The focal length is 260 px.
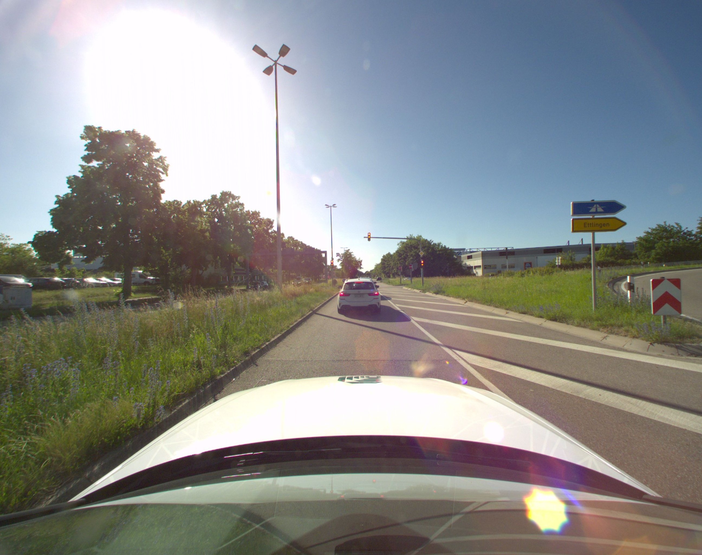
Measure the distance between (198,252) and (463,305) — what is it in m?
31.0

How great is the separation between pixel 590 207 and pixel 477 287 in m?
10.4

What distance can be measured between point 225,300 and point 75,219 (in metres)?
23.7

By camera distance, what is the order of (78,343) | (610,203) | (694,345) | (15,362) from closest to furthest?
(15,362), (78,343), (694,345), (610,203)

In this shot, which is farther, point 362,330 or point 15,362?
point 362,330

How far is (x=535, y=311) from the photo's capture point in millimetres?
8823

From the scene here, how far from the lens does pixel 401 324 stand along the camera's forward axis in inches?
329

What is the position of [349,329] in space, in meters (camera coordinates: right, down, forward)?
(-0.18, 1.55, 7.68)

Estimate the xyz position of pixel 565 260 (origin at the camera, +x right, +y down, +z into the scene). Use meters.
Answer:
(44.40, -3.16, 55.52)

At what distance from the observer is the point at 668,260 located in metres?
47.5

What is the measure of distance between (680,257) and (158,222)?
80.5 m

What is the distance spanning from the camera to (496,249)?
78.3 metres

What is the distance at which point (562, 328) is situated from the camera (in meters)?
7.27

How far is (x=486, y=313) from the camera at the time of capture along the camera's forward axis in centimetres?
1052

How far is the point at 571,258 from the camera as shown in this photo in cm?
5751

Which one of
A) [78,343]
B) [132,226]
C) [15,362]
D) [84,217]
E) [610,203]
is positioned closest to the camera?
[15,362]

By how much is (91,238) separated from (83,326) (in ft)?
82.7

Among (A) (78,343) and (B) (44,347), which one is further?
(A) (78,343)

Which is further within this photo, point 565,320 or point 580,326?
point 565,320

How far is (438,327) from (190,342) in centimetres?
623

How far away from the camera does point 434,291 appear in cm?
2069

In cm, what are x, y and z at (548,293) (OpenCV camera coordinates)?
(980, 89, 1336)

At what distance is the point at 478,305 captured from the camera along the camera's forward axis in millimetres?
12593
